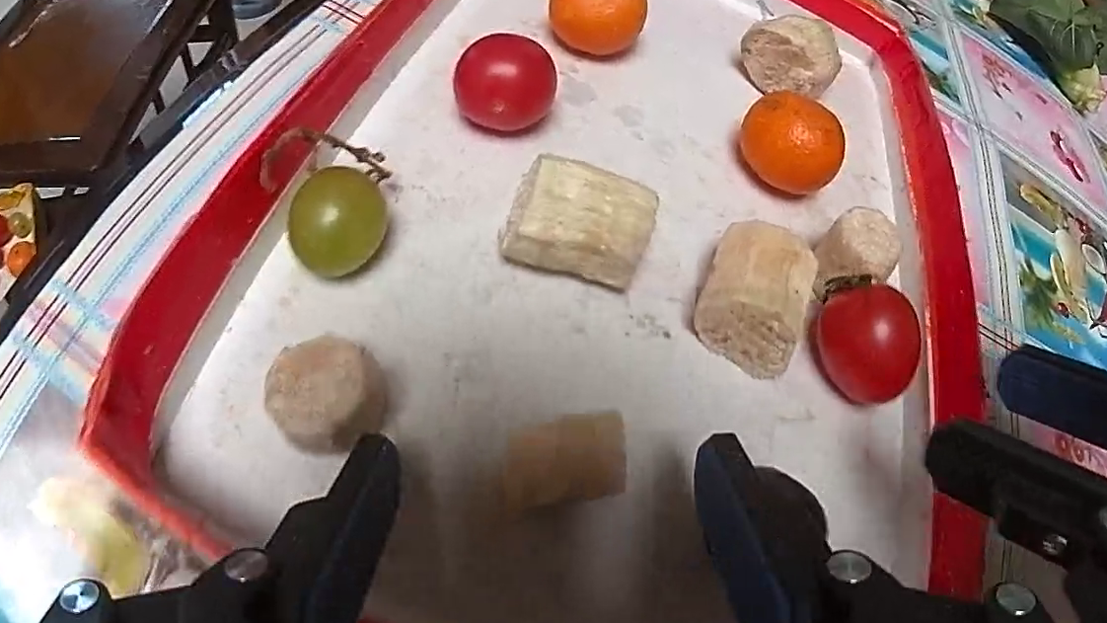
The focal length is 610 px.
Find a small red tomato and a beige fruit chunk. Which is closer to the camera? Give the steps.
Small red tomato: pixel (506, 78), depth ≈ 16.6 cm
Beige fruit chunk: pixel (753, 300), depth ≈ 14.0 cm
Compare the depths: 14.0 < 16.6
Closer to the camera: beige fruit chunk
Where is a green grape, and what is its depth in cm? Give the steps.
Location: (336, 225)
Edge pixels: (298, 258), (374, 182)
Size in the image = √((374 − 298)² + (258 − 182)²) = 107 px
True size ≈ 2.6 cm
Distance from the camera = focal length × true size ÷ size in the image = 610 × 2.6 ÷ 107 = 14.8 cm
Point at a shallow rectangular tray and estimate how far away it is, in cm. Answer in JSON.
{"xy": [600, 603], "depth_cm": 12.0}
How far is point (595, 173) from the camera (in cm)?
14.9
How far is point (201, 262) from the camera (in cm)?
12.6
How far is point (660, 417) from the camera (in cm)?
14.5
